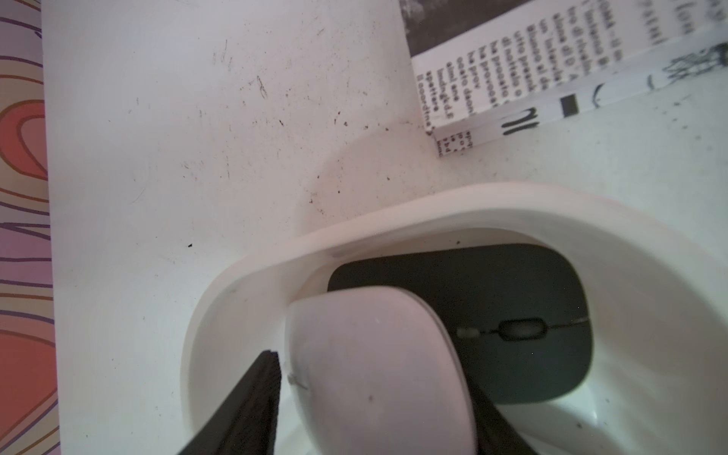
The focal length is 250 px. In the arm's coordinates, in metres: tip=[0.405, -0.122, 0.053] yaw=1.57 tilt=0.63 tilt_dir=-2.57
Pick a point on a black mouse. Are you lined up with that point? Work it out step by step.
Black mouse: pixel (492, 306)
Where the gripper would land, going straight down: (395, 328)
Error right in the picture ~ 0.045 m
Error up in the picture ~ 0.022 m
Picture right, in the arm's axes = (cos(yaw), sin(yaw)) = (cos(1.57), sin(1.57)) = (0.001, 1.000)
Picture up, in the arm's axes = (-sin(yaw), cos(yaw)) = (-1.000, 0.001)
Move = error right * picture right + error up * picture up = 0.045 * (0.001, 1.000) + 0.022 * (-1.000, 0.001) = (-0.022, 0.045) m
New position = tip + move = (0.405, -0.122) + (-0.022, 0.045) = (0.383, -0.077) m
Length of the move = sqrt((-0.022)**2 + 0.045**2) = 0.050 m
Lined up (within 0.02 m)? 0.050 >= 0.02, so no
